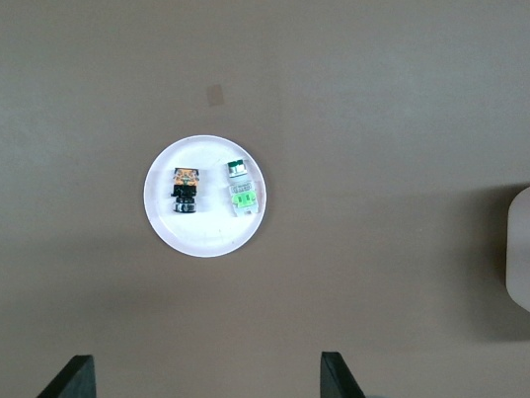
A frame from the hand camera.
Query: To find the orange switch in a copy of this photo rotated 180 degrees, should you look on the right or left?
Result: right
Query: Which edge of the photo, right or left, is the orange switch nearer to?
Result: left
